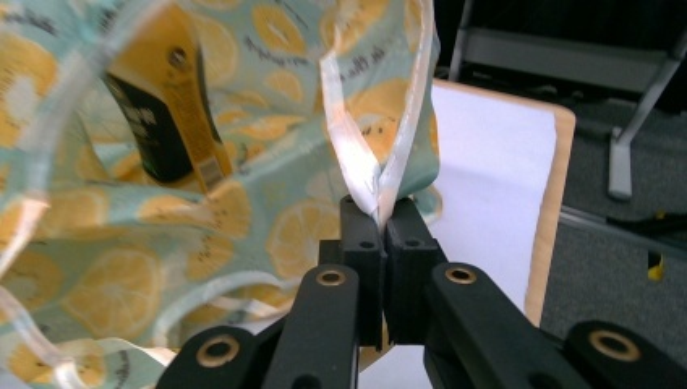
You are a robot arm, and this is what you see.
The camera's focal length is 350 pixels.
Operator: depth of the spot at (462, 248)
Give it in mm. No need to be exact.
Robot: 242
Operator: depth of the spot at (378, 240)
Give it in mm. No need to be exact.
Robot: 82
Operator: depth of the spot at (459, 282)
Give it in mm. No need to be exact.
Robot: 67
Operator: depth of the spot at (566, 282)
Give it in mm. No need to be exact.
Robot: 1030
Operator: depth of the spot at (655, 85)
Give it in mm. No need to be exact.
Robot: 1305
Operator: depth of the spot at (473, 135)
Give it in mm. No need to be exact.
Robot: 349
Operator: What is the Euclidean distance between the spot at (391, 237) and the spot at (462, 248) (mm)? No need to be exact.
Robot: 175
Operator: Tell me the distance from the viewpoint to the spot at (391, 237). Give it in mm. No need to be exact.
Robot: 83
